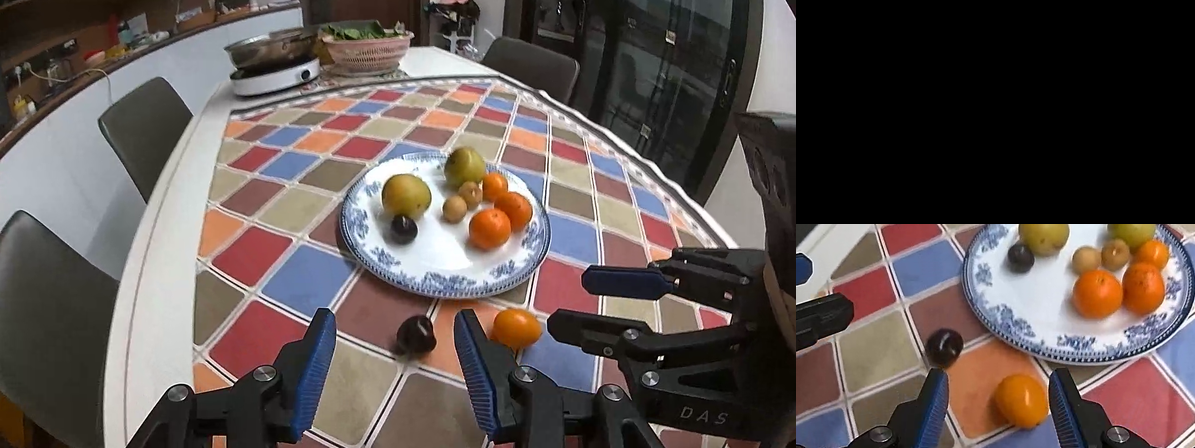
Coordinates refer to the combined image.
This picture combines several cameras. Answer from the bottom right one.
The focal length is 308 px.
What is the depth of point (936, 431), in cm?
8.9
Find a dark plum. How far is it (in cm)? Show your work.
Pixel: (944, 346)
Edges: (926, 339), (959, 356)
Size in pixels = sqrt((959 - 926)^2 + (356 - 339)^2) = 37 px
Actual size ≈ 2.7 cm
Depth = focal length * actual size / size in pixels = 308 * 2.7 / 37 = 22.5 cm
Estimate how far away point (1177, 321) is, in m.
0.212
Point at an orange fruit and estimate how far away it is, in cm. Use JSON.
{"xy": [1022, 399], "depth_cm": 18.0}
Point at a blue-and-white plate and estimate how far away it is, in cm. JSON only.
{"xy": [1076, 351], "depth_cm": 21.3}
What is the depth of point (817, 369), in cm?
24.1
